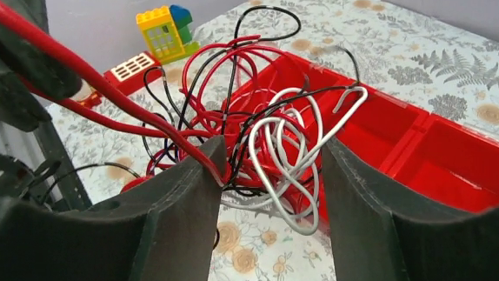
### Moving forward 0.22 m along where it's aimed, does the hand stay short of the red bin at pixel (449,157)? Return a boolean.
False

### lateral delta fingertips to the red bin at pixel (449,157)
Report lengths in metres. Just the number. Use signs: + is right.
0.223

